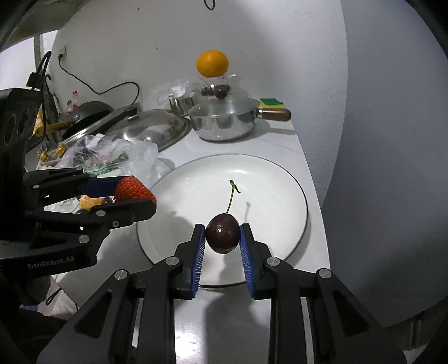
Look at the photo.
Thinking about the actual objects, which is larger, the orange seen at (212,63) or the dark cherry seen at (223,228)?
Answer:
orange
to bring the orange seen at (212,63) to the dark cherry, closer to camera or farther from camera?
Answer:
closer
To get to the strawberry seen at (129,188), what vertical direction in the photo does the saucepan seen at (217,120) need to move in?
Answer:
down
